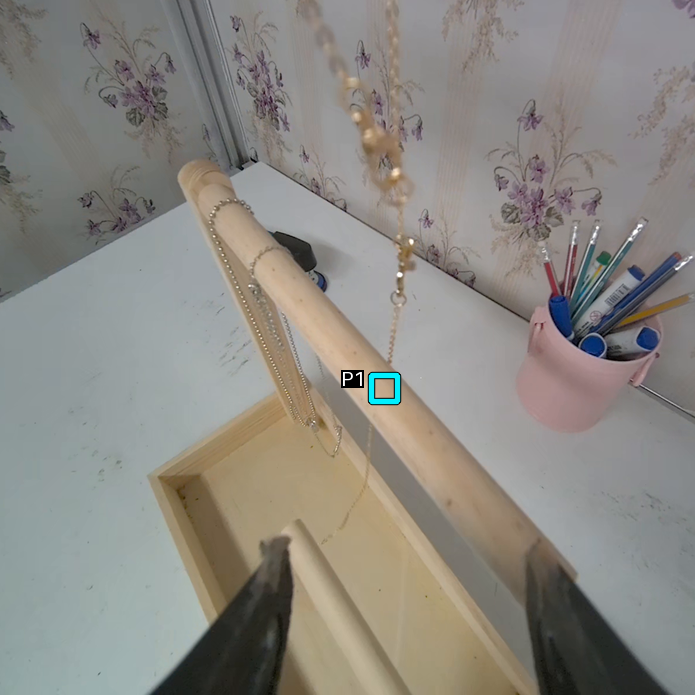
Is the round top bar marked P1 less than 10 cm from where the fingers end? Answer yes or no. Yes
